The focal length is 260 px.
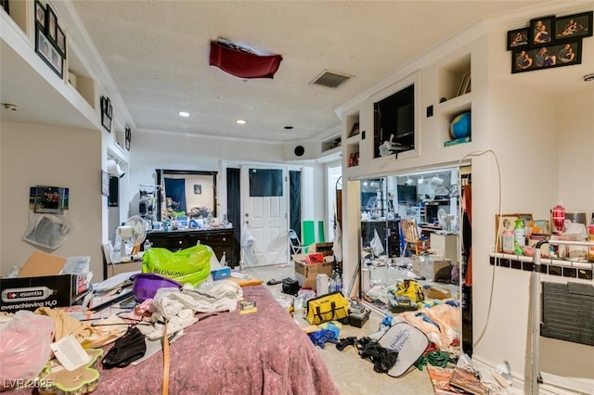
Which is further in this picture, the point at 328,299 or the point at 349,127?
the point at 349,127

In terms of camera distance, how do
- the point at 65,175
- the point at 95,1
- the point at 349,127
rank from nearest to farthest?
1. the point at 95,1
2. the point at 65,175
3. the point at 349,127

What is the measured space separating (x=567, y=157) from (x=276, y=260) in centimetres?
468

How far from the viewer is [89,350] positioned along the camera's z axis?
112cm

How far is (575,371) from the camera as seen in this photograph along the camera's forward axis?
1.73 m

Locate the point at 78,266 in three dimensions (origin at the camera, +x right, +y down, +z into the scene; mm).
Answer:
(-1800, 570, 2168)

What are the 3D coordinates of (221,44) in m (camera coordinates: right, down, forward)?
(-0.61, -1.23, 2.13)

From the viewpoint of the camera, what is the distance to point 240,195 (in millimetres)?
5344

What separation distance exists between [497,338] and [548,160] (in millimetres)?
1511

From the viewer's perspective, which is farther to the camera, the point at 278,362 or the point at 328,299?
the point at 328,299

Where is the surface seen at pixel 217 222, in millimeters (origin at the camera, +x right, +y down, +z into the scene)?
(-1450, 466, 4809)

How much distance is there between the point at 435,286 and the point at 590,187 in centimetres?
157

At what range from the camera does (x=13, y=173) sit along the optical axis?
2.35 m

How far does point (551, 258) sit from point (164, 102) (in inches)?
159

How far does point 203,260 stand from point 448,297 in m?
2.53

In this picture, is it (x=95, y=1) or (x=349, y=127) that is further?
(x=349, y=127)

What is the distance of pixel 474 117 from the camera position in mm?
2002

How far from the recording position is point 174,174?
4.83m

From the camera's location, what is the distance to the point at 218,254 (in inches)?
183

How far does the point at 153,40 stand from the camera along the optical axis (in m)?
2.06

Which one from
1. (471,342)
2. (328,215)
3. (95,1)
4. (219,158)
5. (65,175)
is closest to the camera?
(95,1)

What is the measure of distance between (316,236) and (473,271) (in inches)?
153

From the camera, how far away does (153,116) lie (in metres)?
3.88
